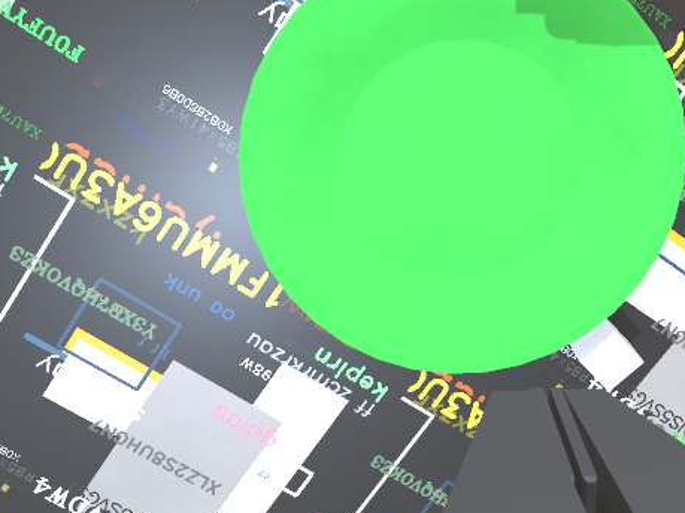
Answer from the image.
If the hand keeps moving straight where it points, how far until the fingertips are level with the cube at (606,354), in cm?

20.2 cm

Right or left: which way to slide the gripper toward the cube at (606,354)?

Right

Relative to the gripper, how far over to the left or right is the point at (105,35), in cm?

Left 17.3 cm

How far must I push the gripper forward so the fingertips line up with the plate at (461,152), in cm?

22.6 cm

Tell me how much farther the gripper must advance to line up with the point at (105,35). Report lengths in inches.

9.0 in

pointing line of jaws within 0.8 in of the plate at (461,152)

Yes

